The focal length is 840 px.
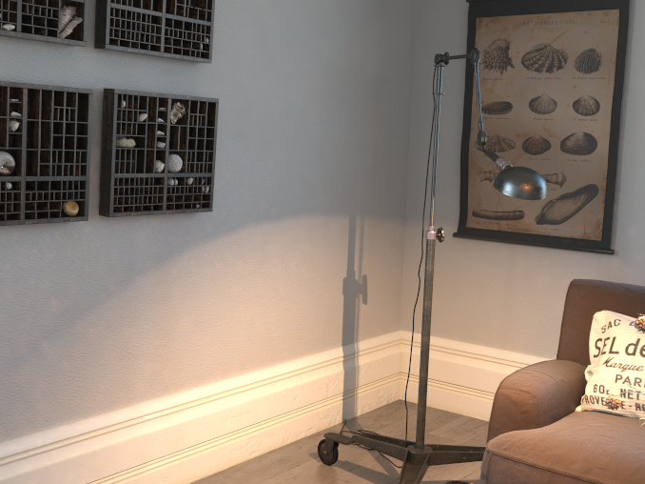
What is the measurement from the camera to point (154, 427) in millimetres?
3063

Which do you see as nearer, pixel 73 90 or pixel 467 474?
pixel 73 90

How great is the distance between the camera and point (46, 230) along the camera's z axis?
266cm

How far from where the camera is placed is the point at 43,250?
2.66 meters

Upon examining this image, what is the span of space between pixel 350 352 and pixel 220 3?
1727 millimetres

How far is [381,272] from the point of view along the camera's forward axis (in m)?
4.19

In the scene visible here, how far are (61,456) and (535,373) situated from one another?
1596mm

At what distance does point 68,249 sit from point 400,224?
77.3 inches

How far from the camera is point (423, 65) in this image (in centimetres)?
419

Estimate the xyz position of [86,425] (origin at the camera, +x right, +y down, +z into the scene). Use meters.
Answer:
(-0.79, 0.61, 2.84)

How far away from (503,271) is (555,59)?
1.00 m

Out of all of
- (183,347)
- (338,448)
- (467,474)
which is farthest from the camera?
(338,448)

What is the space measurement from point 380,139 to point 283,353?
115 cm

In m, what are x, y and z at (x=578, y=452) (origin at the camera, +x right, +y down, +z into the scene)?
(0.77, 0.63, 2.50)

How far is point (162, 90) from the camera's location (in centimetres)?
297

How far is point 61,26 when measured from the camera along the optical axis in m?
2.59

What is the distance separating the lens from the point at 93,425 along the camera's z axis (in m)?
2.86

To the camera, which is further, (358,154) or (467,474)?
(358,154)

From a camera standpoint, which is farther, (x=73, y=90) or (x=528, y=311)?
(x=528, y=311)

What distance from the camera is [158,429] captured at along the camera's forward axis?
121 inches

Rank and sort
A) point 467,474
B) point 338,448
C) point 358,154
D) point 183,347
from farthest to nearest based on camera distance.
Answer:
1. point 358,154
2. point 338,448
3. point 467,474
4. point 183,347

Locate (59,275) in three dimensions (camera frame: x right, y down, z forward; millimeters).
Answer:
(-839, 108, 2715)

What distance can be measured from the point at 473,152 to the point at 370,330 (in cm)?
100
